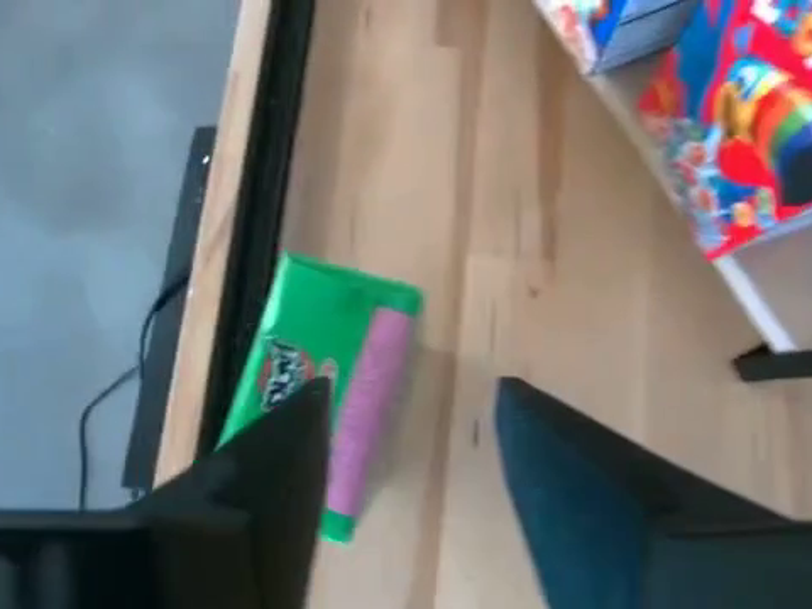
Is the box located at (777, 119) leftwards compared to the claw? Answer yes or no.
no
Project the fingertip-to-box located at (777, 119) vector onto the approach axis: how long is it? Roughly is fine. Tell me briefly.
8 centimeters or so.
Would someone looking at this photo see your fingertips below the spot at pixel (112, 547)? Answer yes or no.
No.
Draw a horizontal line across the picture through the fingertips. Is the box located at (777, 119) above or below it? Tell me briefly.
In the picture, the box located at (777, 119) is above the fingertips.
